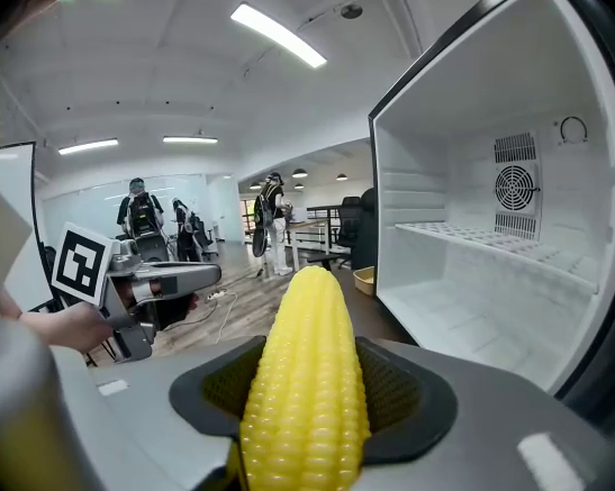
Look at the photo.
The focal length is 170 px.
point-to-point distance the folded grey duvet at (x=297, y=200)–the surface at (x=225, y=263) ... Folded grey duvet not found.
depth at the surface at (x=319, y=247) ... 372.6 cm.
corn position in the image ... (x=306, y=378)
